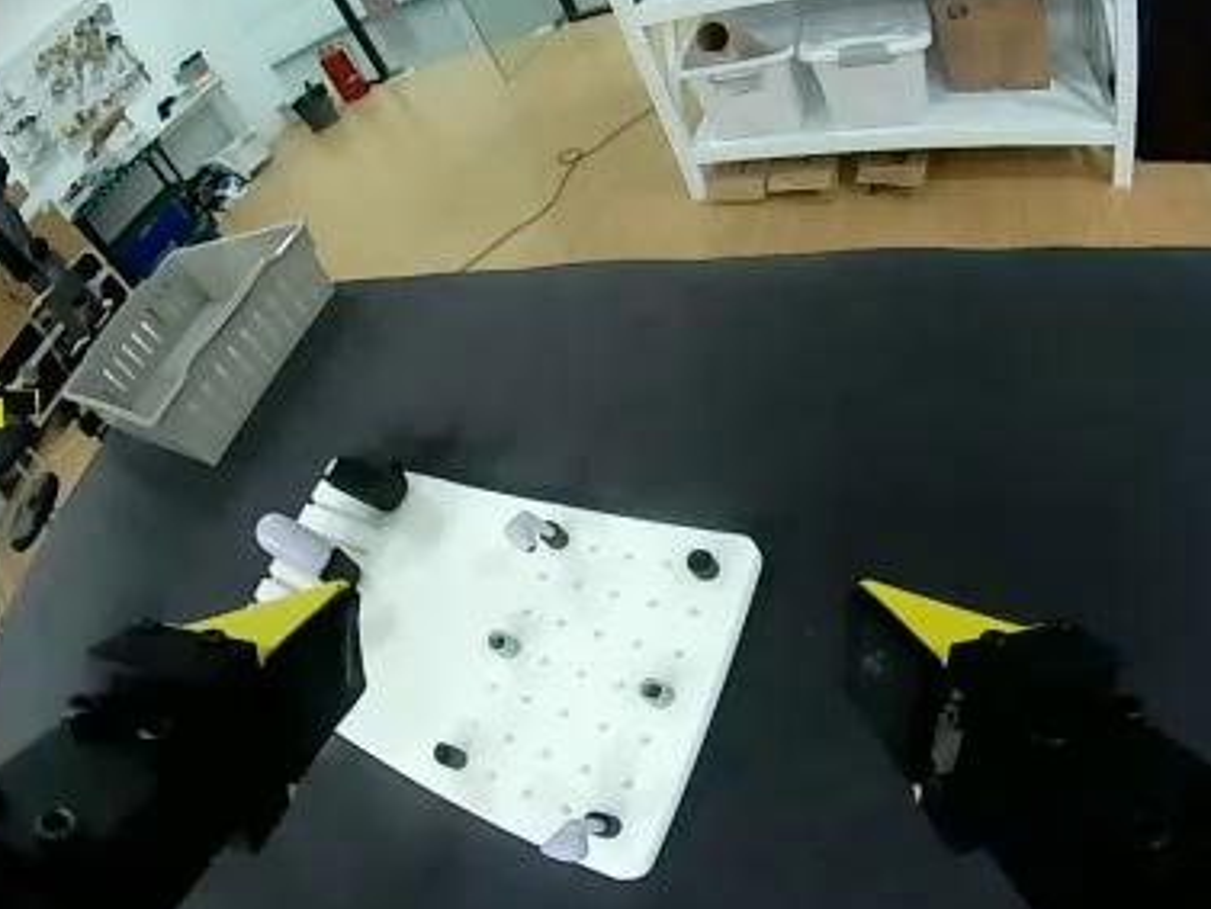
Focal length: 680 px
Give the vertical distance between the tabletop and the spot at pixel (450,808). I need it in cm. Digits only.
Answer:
0.0
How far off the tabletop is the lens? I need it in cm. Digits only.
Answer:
27.5
